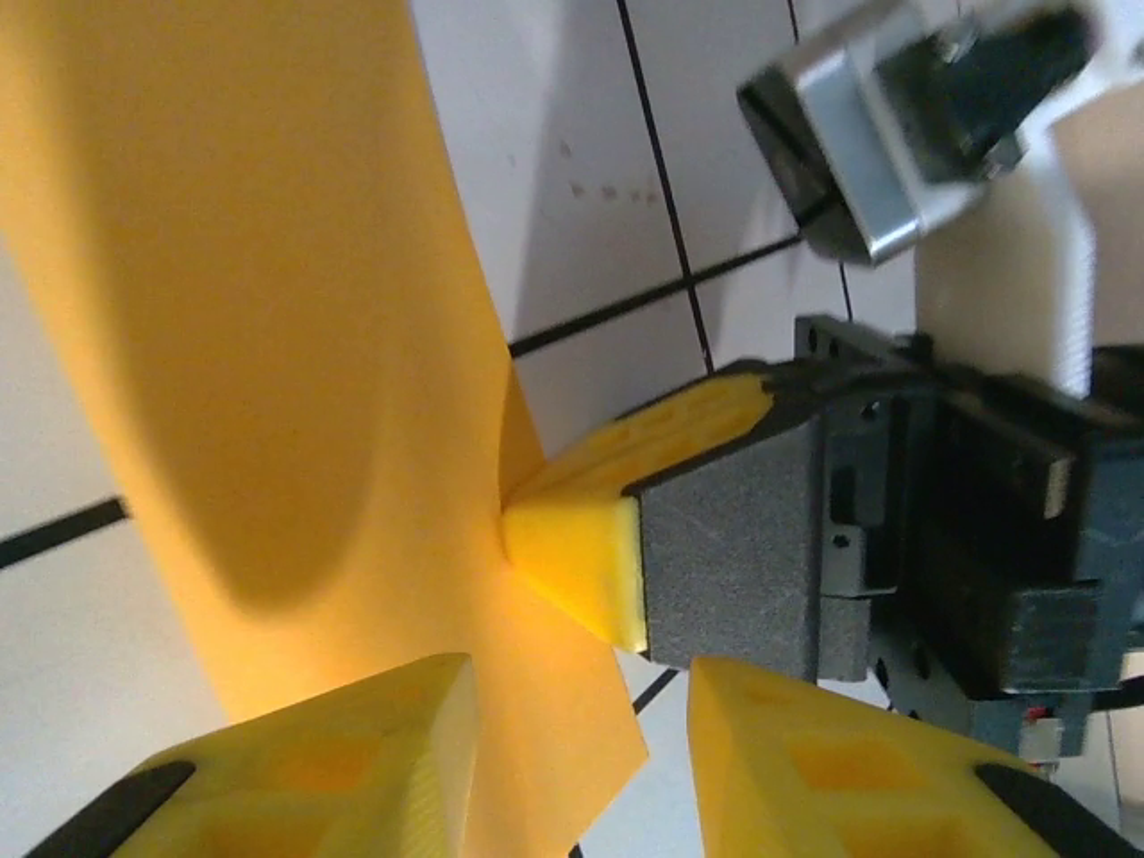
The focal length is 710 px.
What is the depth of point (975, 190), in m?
0.12
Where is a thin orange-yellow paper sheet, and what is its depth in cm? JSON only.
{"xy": [236, 233], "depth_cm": 12.0}
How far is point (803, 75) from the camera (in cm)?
11.8
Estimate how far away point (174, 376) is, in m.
0.11
